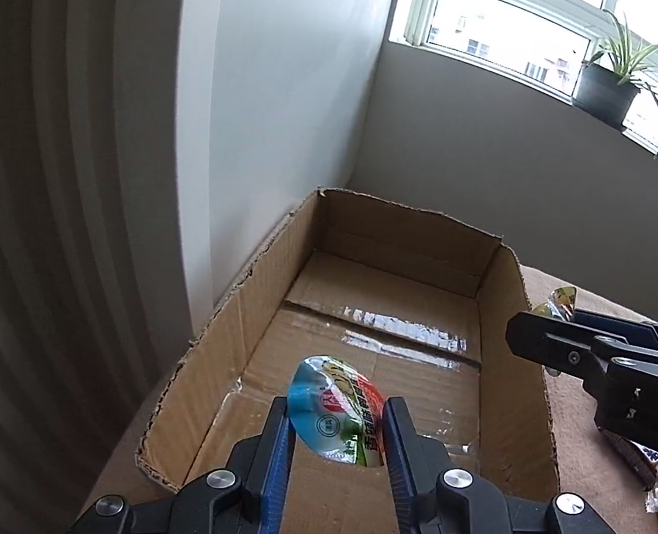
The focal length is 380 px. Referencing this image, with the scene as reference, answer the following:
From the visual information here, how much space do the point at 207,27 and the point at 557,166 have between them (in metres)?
0.781

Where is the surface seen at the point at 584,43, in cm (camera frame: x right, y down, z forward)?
(100.7, -94.7, 105.9)

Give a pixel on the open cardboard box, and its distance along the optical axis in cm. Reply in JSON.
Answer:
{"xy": [505, 297], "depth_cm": 25.6}

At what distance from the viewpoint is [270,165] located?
12.84 inches

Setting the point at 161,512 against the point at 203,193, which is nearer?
the point at 161,512

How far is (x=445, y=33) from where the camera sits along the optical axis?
1.237m

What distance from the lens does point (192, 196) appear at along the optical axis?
196mm

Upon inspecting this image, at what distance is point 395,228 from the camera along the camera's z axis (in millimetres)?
310

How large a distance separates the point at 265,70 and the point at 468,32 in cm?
138.0

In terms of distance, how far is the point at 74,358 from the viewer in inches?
11.00

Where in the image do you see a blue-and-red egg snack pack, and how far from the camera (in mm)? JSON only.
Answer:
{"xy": [340, 421], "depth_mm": 103}

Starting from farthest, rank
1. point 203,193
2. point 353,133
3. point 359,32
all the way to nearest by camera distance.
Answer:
1. point 353,133
2. point 359,32
3. point 203,193

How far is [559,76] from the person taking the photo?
1175mm

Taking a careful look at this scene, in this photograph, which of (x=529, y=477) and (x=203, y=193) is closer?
(x=529, y=477)

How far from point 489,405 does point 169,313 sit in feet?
0.716

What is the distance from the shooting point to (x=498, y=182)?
0.754 m

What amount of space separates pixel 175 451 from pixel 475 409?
0.602ft

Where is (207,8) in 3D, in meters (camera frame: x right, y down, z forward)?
(-0.057, -0.124, 0.141)

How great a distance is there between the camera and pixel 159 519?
61 mm
